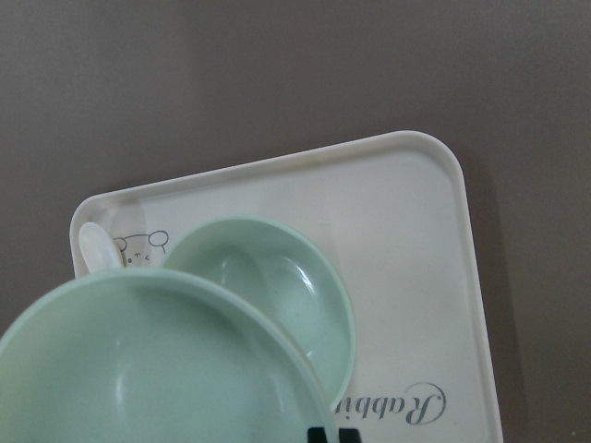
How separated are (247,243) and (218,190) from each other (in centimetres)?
5.2

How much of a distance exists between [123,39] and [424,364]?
1.074ft

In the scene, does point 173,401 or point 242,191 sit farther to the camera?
point 242,191

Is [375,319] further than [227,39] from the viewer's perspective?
No

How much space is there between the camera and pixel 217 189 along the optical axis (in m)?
0.315

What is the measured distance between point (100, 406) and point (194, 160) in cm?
18.3

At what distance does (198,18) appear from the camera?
0.314 meters

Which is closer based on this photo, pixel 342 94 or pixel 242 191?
pixel 342 94

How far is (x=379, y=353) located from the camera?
27.8cm

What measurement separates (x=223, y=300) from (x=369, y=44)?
183mm

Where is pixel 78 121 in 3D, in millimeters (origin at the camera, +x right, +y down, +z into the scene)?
(-183, -83, 359)

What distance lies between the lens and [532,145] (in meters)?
0.242

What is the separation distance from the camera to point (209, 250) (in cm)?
28.9

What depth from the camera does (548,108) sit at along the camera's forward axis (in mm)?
239

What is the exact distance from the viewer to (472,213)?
0.256 meters

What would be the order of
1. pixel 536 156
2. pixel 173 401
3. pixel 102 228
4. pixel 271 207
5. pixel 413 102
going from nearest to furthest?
pixel 173 401 → pixel 536 156 → pixel 413 102 → pixel 271 207 → pixel 102 228

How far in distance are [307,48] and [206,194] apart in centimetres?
12.5

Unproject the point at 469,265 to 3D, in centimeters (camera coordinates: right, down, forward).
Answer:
(10.3, 2.7, 25.4)

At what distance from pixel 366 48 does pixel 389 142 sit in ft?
0.208

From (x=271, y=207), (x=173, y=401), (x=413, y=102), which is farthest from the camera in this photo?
(x=271, y=207)

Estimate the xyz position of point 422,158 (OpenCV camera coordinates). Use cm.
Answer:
(7.7, -3.8, 26.2)

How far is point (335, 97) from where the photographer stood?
0.922 ft

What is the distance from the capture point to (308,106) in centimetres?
28.8
